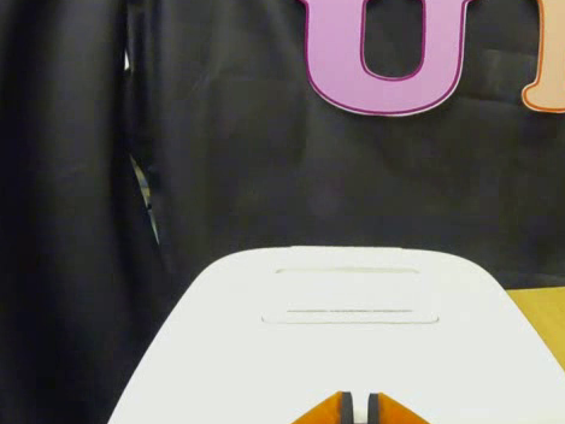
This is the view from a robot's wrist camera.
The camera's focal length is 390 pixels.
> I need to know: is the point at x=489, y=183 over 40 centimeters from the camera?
yes
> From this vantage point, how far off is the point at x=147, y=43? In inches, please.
20.5
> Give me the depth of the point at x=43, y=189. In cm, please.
45.1
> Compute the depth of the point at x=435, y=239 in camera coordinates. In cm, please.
60.5
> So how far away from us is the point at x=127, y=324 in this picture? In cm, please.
57.3
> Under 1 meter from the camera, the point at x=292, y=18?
yes
